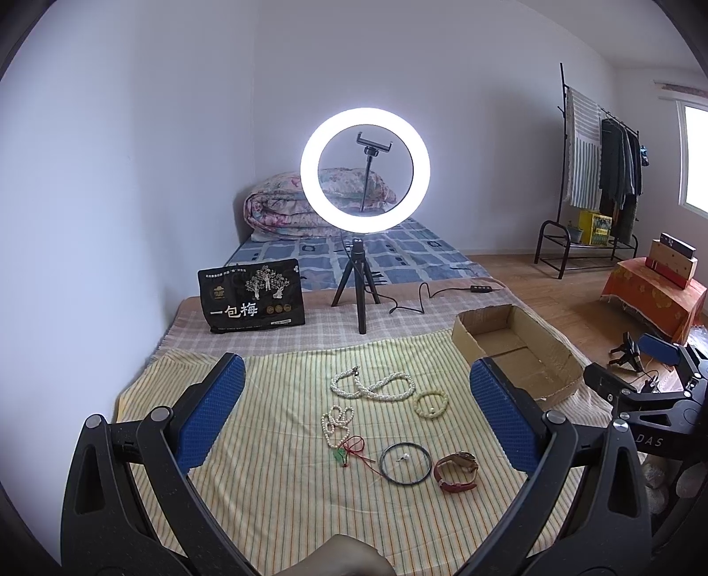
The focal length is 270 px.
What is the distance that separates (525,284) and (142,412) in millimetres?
1932

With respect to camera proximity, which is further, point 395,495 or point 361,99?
point 361,99

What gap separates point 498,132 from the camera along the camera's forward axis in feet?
5.336

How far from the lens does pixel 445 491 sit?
25.4 centimetres

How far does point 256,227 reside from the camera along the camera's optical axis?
48.30 inches

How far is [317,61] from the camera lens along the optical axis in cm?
133.0

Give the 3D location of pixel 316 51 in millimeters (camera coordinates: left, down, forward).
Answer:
(250, -1476, 1296)

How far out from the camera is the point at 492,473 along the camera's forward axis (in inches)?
10.40

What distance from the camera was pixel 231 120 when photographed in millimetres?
1020

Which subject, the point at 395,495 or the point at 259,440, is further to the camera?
the point at 259,440

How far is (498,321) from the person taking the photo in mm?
553

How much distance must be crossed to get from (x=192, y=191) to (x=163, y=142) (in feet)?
0.760

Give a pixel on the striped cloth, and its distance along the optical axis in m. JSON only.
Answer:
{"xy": [275, 487], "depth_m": 0.262}

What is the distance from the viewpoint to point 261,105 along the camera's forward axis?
1409mm

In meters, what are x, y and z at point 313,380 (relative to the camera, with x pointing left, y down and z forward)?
(0.073, 0.176, 0.450)

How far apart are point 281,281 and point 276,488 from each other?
42.0 cm

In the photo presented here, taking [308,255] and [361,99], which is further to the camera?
[361,99]

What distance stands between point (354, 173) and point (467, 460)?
123.9cm
